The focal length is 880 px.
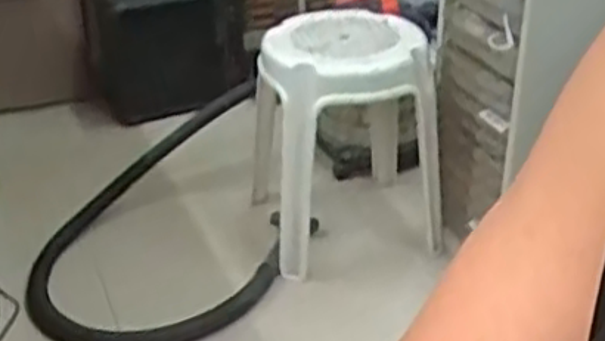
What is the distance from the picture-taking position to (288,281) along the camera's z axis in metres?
1.704

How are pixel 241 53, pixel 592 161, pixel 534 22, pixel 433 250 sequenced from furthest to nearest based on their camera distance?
pixel 241 53, pixel 433 250, pixel 534 22, pixel 592 161

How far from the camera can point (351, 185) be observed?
2030 millimetres

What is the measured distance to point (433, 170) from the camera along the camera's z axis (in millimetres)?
1794

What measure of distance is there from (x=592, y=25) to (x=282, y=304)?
29.82 inches

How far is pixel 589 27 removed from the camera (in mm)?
1593

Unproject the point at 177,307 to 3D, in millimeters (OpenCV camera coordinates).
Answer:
(-268, 295, 1885)

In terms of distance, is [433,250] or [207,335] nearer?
[207,335]

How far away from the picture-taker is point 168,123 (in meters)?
2.051

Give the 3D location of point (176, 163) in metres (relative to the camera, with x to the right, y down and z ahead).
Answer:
(-0.276, -0.016, 1.931)

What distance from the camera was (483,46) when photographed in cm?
162.0

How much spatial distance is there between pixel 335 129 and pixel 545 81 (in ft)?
1.889

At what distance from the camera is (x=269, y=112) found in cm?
195.6

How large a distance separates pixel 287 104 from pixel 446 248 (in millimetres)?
507

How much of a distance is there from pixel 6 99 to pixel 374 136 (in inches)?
38.54

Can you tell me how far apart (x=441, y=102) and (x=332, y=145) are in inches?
12.35

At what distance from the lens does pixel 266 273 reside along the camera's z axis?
1709 mm

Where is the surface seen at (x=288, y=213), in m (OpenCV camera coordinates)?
(-0.027, 0.084, 1.725)

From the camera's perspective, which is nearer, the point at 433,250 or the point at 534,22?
the point at 534,22

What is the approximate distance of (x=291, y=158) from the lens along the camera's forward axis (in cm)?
164.2

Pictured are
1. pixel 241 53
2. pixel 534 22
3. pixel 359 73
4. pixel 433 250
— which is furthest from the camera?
pixel 241 53

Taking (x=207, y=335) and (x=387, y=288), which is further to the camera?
(x=387, y=288)

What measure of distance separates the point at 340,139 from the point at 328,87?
0.444 m
